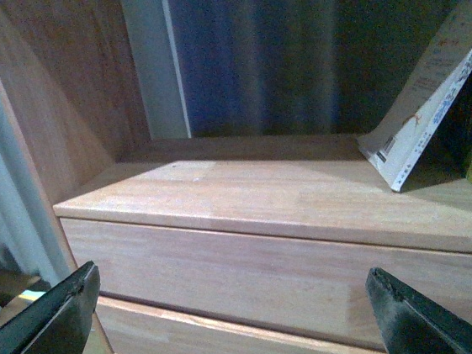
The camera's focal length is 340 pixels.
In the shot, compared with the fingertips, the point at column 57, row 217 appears higher.
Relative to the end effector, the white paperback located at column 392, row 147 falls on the right.
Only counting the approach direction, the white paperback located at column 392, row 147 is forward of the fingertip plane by 31 centimetres.
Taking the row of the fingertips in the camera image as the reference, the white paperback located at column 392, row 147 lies above it.
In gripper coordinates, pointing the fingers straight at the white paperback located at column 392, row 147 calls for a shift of 22 centimetres right and 7 centimetres down.
